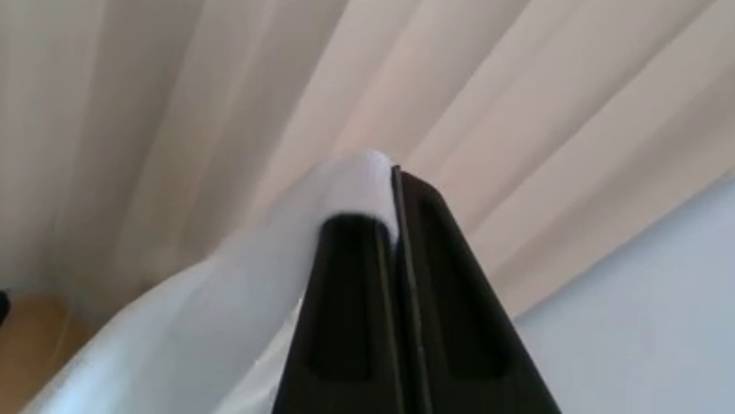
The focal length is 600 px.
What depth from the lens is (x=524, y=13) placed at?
68.9 centimetres

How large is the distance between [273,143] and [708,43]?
54.7 centimetres

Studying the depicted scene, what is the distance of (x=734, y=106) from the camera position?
31.44 inches

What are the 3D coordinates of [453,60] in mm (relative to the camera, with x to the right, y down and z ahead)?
(104, -178, 746)

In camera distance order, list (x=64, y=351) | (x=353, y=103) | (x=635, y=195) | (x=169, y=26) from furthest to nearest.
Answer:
(x=64, y=351)
(x=635, y=195)
(x=353, y=103)
(x=169, y=26)

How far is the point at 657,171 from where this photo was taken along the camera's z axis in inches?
34.84

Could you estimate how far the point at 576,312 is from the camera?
111.1 cm

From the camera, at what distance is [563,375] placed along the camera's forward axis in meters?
1.092

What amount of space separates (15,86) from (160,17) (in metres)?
0.242

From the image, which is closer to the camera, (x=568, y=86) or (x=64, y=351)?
(x=568, y=86)

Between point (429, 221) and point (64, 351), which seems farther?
point (64, 351)

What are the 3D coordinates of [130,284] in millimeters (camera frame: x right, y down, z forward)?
(-458, 151, 1146)

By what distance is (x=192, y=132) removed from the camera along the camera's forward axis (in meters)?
0.856

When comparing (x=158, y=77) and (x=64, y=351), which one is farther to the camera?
(x=64, y=351)

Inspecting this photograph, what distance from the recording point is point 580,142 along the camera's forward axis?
0.843m

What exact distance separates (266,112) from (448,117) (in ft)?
0.802

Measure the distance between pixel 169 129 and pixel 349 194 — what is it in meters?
0.768

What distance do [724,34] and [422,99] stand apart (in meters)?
0.353

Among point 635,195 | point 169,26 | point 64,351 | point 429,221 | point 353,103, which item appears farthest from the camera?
point 64,351

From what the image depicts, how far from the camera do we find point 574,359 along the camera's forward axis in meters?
1.081

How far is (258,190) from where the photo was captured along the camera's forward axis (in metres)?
0.891

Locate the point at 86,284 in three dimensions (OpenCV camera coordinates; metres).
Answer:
(-0.555, 0.154, 1.165)

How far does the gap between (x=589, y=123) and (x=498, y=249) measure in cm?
30.4
